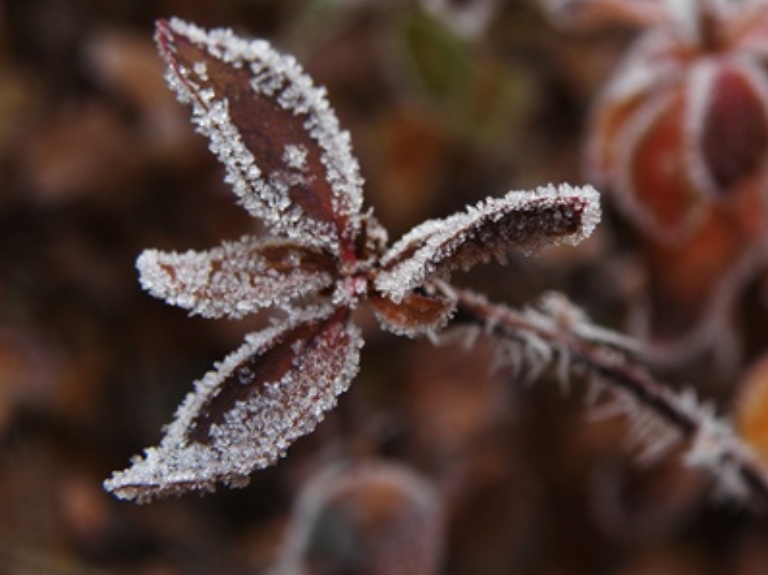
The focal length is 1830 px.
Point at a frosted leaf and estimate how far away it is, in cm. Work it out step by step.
Location: (249, 408)
Edge pixels: (122, 498), (356, 328)
Size in pixels = sqrt((356 - 122)^2 + (498 - 328)^2) = 289 px
True size ≈ 2.1 cm
Depth = focal length * true size / size in pixels = 1830 * 2.1 / 289 = 13.3 cm
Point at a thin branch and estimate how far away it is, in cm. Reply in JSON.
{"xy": [668, 411], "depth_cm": 16.1}
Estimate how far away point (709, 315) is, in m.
0.207
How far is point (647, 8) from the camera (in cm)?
20.5
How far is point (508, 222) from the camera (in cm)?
13.0
